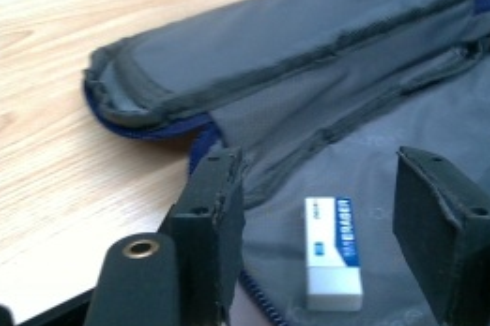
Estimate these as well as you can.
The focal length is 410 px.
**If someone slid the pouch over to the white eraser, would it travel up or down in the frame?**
Down.

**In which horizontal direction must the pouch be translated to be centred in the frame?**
Left.

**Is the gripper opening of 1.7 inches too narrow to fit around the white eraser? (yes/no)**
No.

